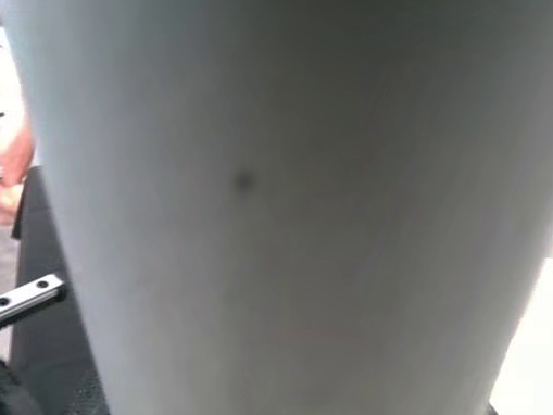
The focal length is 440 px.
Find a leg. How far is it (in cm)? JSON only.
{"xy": [286, 246], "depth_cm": 4.4}
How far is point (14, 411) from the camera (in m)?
0.164
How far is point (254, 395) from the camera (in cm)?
5.4
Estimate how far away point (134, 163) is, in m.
0.044
